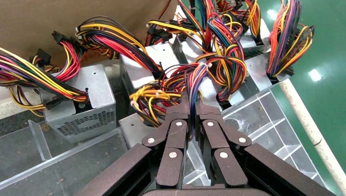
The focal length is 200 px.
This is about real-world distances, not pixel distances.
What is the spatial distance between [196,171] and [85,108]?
0.271 metres

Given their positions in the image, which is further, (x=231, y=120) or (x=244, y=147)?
(x=231, y=120)

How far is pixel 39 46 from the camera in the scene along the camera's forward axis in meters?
0.326

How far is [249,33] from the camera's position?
1.228 ft

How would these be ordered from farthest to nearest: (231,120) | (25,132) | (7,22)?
(231,120), (25,132), (7,22)

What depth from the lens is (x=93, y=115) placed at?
0.918 feet

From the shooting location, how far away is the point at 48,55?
0.287 metres

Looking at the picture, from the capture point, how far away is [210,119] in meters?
0.124

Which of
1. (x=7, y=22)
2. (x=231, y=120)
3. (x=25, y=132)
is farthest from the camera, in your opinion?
(x=231, y=120)

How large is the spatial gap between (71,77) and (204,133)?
0.667 ft

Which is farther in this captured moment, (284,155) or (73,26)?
(284,155)

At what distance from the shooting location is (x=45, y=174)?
35.2 cm

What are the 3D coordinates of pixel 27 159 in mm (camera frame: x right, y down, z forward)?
(-258, 108, 350)

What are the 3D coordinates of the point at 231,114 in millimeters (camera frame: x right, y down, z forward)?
(148, 41, 489)

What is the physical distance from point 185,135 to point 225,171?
0.102 ft

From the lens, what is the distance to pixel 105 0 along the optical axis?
313 millimetres

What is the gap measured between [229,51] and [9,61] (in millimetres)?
250

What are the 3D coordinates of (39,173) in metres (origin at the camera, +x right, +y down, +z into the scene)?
(-0.236, 0.134, 0.349)

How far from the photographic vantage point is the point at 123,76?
32.7 cm

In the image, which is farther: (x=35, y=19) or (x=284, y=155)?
(x=284, y=155)

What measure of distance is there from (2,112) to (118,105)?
183mm

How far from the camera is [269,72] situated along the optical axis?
1.157 ft

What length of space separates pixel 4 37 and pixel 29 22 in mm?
42
